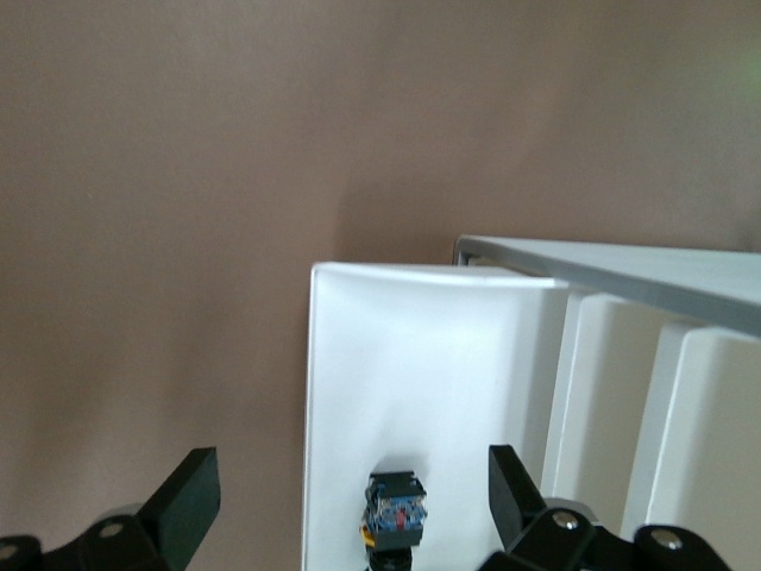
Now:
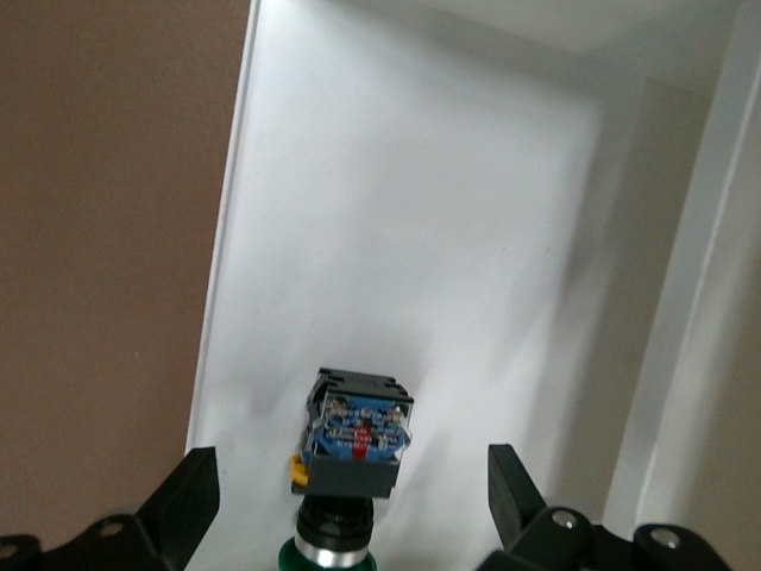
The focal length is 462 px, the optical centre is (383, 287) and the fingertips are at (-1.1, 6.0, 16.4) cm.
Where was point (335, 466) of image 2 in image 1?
[388, 535]
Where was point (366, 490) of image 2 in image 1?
[406, 543]
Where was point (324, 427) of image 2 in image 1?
[379, 516]
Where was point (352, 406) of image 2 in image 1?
[393, 502]
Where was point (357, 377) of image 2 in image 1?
[392, 479]
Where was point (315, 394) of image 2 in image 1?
[372, 495]
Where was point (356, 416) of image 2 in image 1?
[396, 508]
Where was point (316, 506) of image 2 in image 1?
[380, 555]
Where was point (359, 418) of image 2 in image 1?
[398, 508]
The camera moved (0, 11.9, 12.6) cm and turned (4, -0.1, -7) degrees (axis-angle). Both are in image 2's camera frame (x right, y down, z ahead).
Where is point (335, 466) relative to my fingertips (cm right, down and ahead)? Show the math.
Same point in image 1: (388, 535)
Lens distortion: small
Corrected for the turn = (388, 535) rotated by (-4, 0.1, 7) degrees = (355, 577)
Shift in y = 577 - 466 = 111 px
Pixels from centre = 577 - 287 = 290 px
Depth = (focal length * move down - pixels from centre * move ahead) / shift = (462 * 11.9 - 290 * 12.6) / 111 = (5497.8 - 3654) / 111 = 1843.8 / 111 = 16.6 cm
Right of the camera = (x - centre x) * depth / focal length = (335 - 383) * 16.6 / 462 = -1.7 cm
Down from the camera = (y - centre y) * depth / focal length = (466 - 287) * 16.6 / 462 = 6.4 cm
Offset = (right, down, depth) - fingertips = (-1.7, 6.4, 16.6) - (-1.1, 6.0, 16.4) = (-0.6, 0.4, 0.2) cm
Between the fingers? yes
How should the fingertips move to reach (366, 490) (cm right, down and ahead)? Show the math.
Same point in image 1: (406, 543)
Lens distortion: small
Corrected for the turn = (406, 543) rotated by (-4, 0.1, 7) degrees = (373, 588)
Shift in y = 588 - 490 = 98 px
Pixels from centre = 588 - 287 = 301 px
Depth = (focal length * move down - pixels from centre * move ahead) / shift = (462 * 11.9 - 301 * 12.6) / 98 = (5497.8 - 3792.6) / 98 = 1705.2 / 98 = 17.4 cm
Right of the camera = (x - centre x) * depth / focal length = (366 - 383) * 17.4 / 462 = -0.6 cm
Down from the camera = (y - centre y) * depth / focal length = (490 - 287) * 17.4 / 462 = 7.6 cm
Offset = (right, down, depth) - fingertips = (-0.6, 7.6, 17.4) - (-1.1, 6.0, 16.4) = (0.5, 1.6, 1.0) cm
Between the fingers? no
